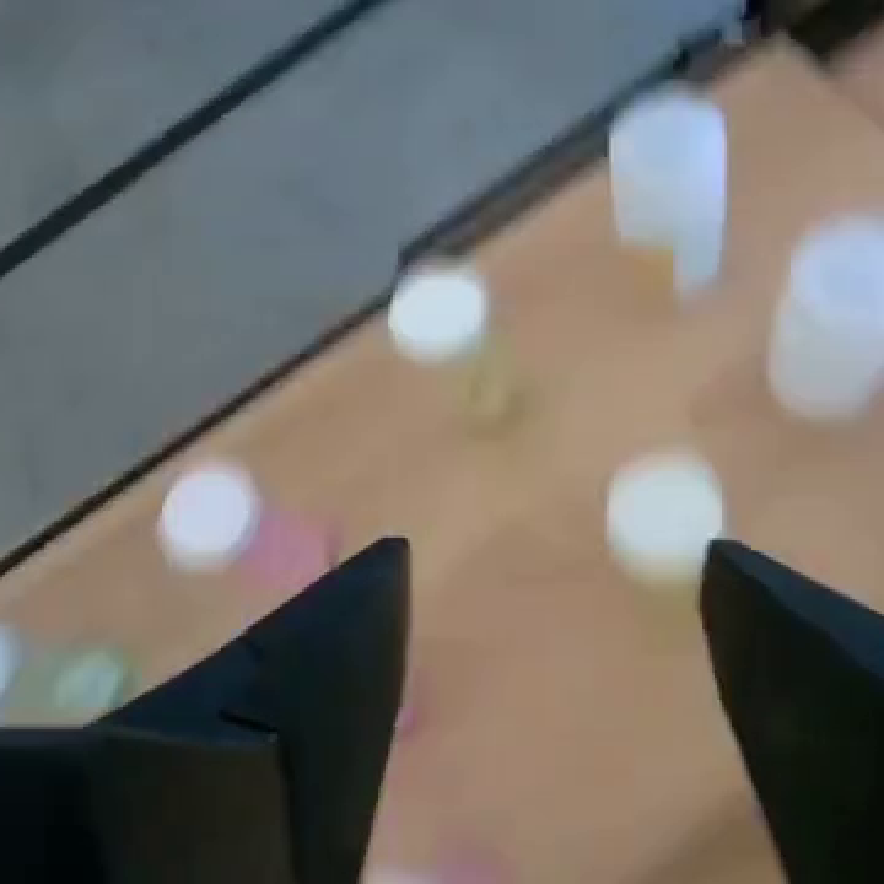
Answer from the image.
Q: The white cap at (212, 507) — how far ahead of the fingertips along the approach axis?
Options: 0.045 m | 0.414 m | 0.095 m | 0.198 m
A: 0.095 m
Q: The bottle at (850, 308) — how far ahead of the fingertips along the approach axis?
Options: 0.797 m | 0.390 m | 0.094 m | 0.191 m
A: 0.094 m
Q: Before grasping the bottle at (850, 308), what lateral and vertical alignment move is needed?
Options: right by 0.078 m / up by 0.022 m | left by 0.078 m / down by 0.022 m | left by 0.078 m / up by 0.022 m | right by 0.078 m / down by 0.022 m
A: right by 0.078 m / up by 0.022 m
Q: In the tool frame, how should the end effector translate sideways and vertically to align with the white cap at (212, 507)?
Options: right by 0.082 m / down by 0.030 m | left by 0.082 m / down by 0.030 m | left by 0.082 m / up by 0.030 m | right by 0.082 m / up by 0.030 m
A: left by 0.082 m / down by 0.030 m
